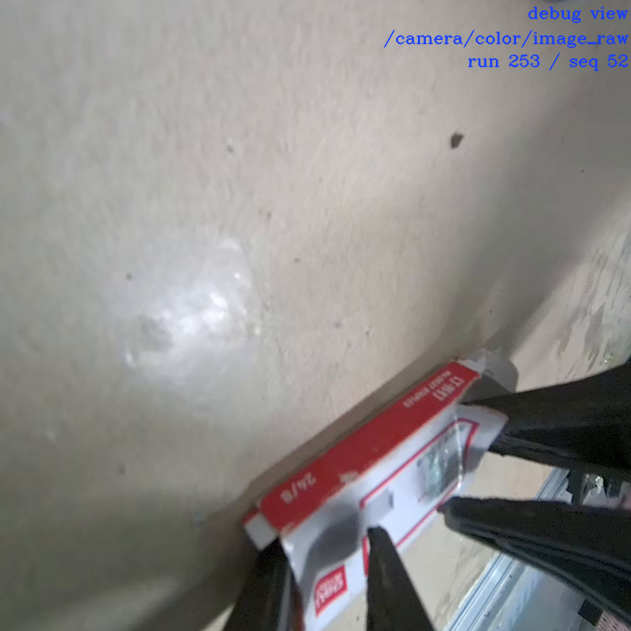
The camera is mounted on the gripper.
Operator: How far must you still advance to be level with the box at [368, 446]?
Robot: 1.5 cm.
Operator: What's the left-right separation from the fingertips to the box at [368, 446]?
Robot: 1.1 cm right.
